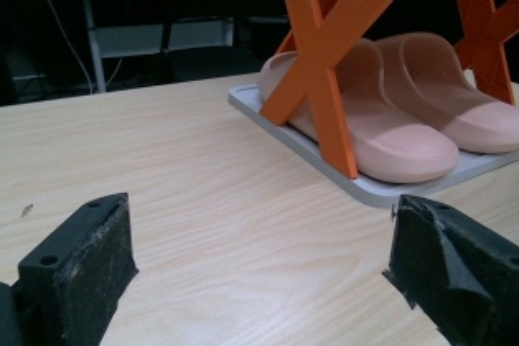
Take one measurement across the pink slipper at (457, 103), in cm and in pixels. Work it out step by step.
Actual size ≈ 15.6 cm
Opposite edges: (384, 40), (511, 150)
Apparent size = √((511 - 384)² + (150 - 40)²) = 168 px
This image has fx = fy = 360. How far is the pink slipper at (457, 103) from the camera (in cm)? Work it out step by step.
Distance from the camera = focal length × actual size / apparent size = 360 × 15.6 / 168 = 33.4 cm
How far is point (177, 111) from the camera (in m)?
0.424
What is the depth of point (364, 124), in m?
0.309
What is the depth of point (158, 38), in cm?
189.3
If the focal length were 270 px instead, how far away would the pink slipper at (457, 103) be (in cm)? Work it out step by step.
Distance from the camera = focal length × actual size / apparent size = 270 × 15.6 / 168 = 25.1 cm
